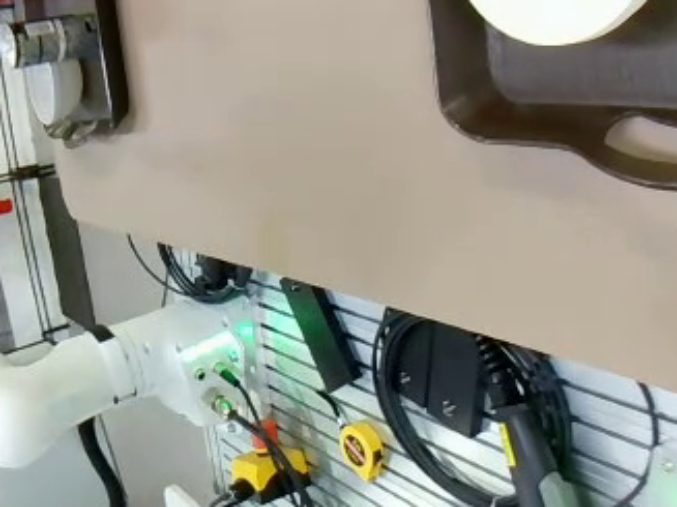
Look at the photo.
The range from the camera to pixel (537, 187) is 40.3 cm.
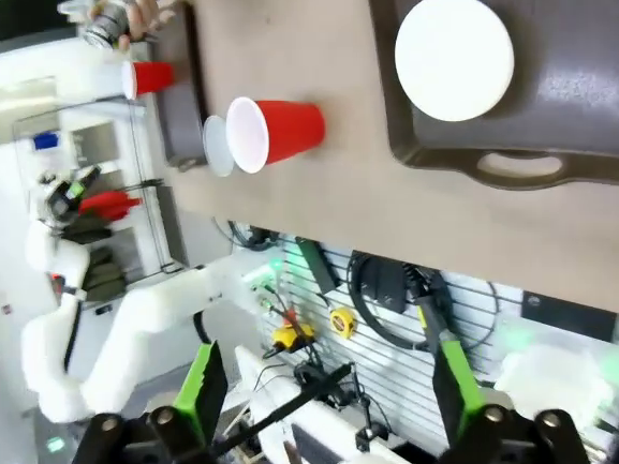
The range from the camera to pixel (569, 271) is 30.9 cm.
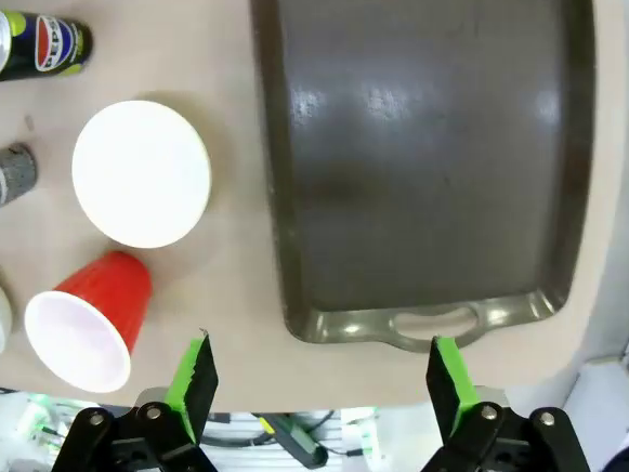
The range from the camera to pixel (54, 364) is 26.9 cm.
